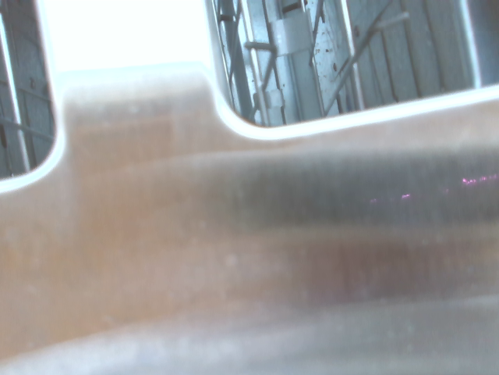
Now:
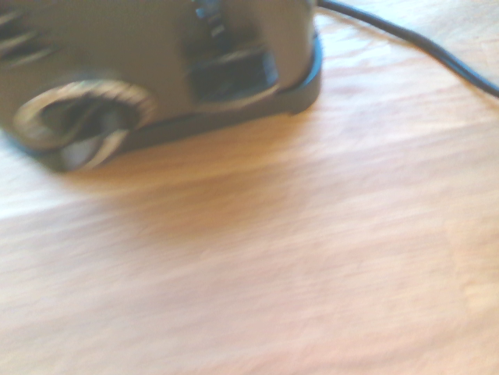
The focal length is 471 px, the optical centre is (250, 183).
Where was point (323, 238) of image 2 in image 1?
out of view
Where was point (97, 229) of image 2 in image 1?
out of view
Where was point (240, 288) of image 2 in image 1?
out of view
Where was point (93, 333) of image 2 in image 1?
out of view
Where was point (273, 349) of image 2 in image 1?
out of view
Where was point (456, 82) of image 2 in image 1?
out of view
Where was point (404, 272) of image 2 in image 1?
out of view
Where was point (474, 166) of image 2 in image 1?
out of view
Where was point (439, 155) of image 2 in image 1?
out of view
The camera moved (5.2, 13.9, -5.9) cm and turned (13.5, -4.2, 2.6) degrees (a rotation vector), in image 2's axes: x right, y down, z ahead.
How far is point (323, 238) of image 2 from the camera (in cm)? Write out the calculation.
Match in image 1: out of view, so can't triangulate
Depth ~ 22.1 cm
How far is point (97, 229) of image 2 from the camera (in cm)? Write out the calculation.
Match in image 1: out of view, so can't triangulate
Depth ~ 23.0 cm
